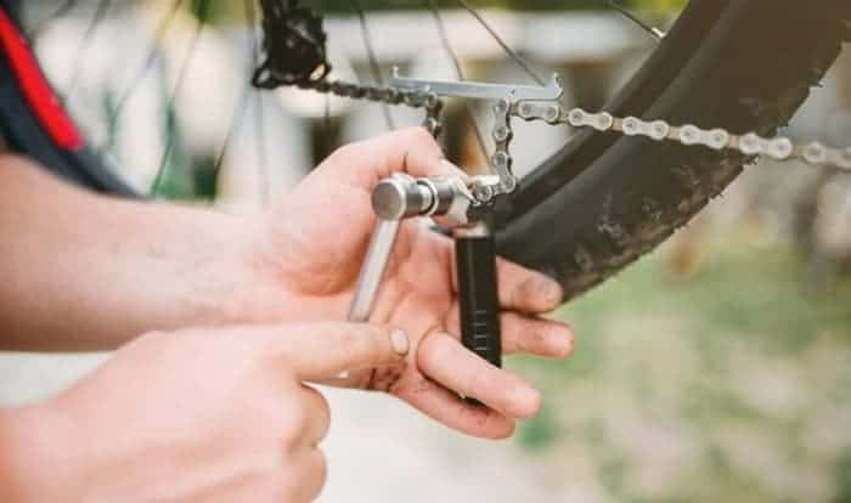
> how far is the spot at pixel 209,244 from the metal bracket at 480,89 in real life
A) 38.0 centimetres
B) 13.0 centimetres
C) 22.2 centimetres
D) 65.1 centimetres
C) 22.2 centimetres
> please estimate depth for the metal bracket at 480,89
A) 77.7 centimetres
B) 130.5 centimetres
A) 77.7 centimetres
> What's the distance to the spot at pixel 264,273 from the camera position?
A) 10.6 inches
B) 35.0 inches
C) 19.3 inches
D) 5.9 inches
B) 35.0 inches
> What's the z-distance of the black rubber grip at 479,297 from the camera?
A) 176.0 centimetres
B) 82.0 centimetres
B) 82.0 centimetres
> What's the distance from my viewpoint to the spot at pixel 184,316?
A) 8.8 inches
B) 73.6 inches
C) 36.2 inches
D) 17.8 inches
C) 36.2 inches
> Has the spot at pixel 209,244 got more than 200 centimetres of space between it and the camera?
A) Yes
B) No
B) No
